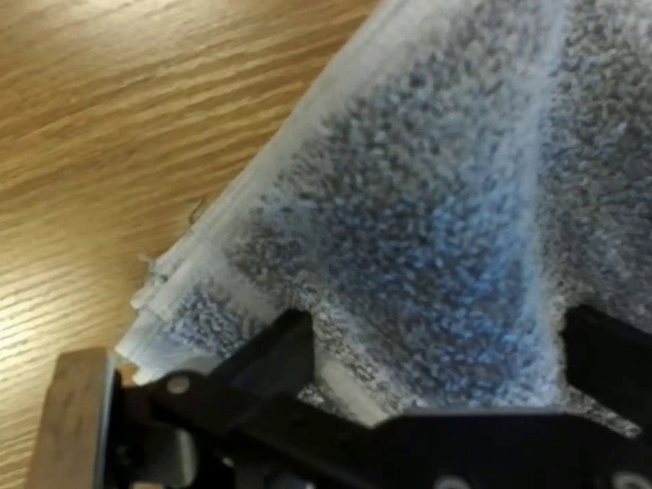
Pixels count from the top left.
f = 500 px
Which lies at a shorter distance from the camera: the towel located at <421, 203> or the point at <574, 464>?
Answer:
The point at <574, 464>, I think.
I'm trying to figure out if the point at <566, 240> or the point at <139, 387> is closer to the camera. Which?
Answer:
Pretty sure it's the point at <139, 387>.
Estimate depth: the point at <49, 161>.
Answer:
Maybe 144 millimetres.
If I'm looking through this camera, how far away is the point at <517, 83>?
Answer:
Approximately 125 millimetres.
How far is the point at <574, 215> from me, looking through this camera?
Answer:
Looks like 141 millimetres.
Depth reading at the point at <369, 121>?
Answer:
Maybe 131 millimetres.
